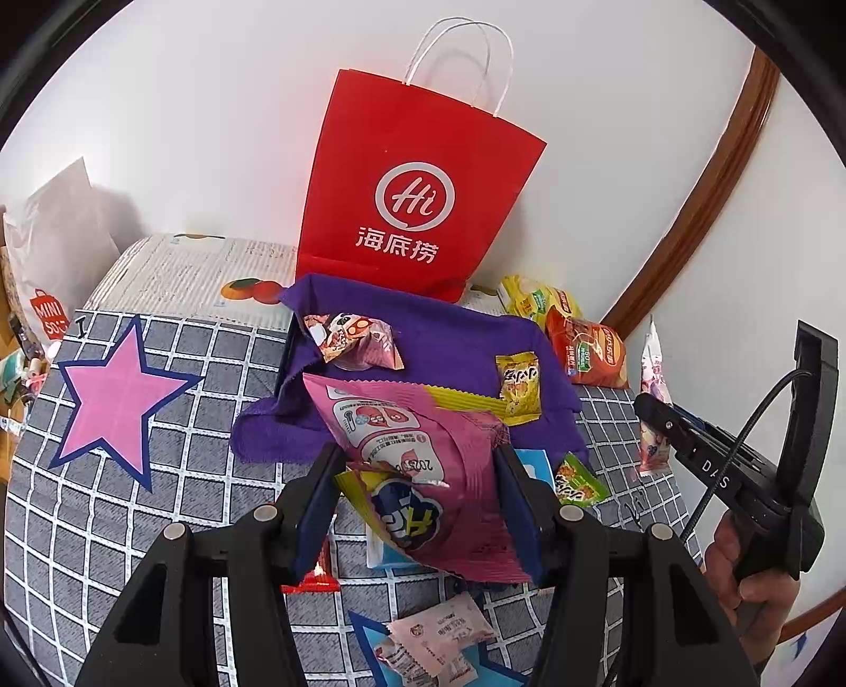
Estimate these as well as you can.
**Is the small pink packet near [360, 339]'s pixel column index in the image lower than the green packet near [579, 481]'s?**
Yes

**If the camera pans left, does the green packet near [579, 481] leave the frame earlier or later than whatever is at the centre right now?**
Earlier

